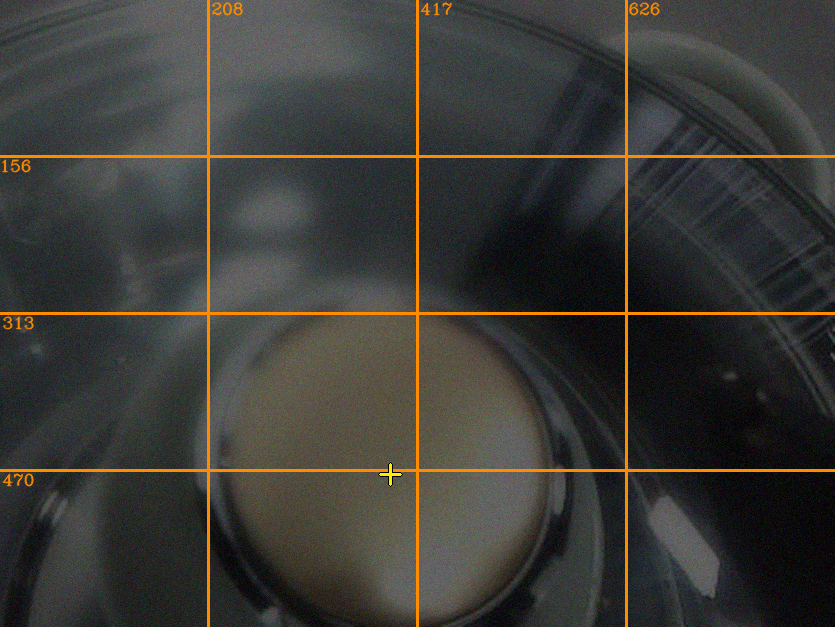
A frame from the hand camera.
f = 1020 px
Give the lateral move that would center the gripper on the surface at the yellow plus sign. right: 0.5cm
